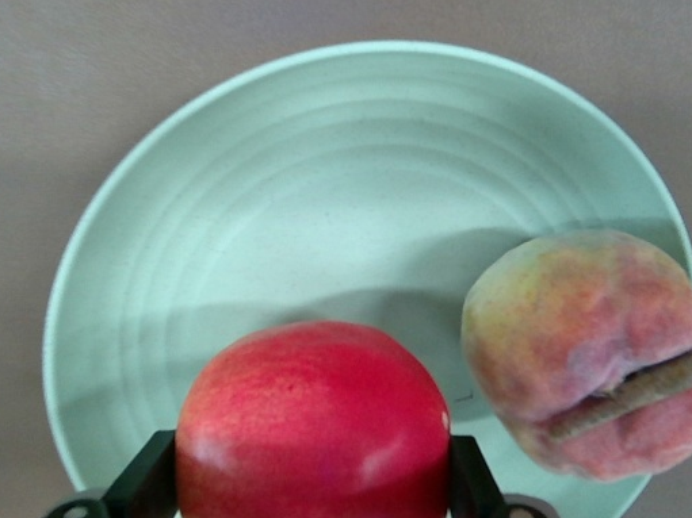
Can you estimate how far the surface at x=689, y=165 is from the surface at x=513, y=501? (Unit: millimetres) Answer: About 153 mm.
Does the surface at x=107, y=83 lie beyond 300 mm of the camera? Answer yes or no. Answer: No.
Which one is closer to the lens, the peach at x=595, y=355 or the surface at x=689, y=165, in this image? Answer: The peach at x=595, y=355.
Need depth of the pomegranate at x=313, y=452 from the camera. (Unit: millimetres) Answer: About 127 mm.
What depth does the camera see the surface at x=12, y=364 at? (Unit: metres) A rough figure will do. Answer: About 0.20 m.
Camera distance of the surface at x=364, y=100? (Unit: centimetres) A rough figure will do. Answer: About 17 cm.
